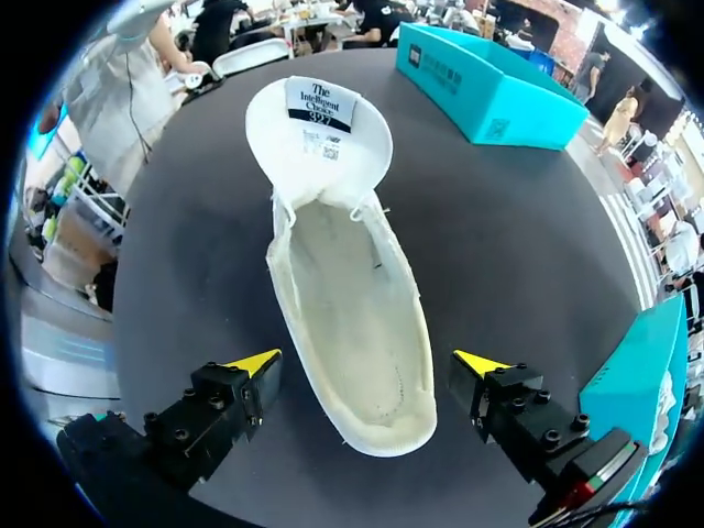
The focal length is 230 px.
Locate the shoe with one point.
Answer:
[345, 308]

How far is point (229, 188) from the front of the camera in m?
0.27

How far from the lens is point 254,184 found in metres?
0.27

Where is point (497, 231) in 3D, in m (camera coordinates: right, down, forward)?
(0.161, -0.048, 0.252)

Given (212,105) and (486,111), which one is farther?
(212,105)

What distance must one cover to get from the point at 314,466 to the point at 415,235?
26.4cm

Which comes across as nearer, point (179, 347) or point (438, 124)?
point (179, 347)

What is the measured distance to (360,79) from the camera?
0.39m

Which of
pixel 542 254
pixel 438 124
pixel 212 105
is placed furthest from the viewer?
pixel 212 105

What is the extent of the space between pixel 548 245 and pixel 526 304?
10.4 cm

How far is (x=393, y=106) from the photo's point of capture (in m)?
0.34

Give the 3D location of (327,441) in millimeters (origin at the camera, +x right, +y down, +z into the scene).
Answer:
(-38, 159, 171)

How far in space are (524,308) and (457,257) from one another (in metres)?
0.10

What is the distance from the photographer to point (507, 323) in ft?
0.70

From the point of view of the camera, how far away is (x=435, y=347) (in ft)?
0.68

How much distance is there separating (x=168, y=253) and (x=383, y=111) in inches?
15.90

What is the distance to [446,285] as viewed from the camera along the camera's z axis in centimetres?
22.7

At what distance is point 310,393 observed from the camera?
187mm
